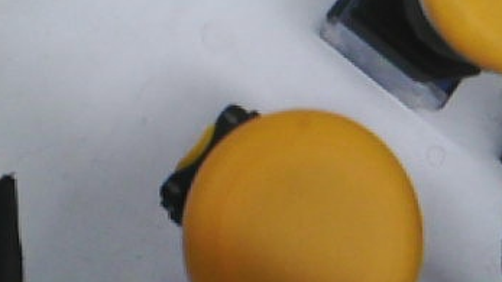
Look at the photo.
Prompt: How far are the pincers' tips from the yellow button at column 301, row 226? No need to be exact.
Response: Approx. 1 cm.

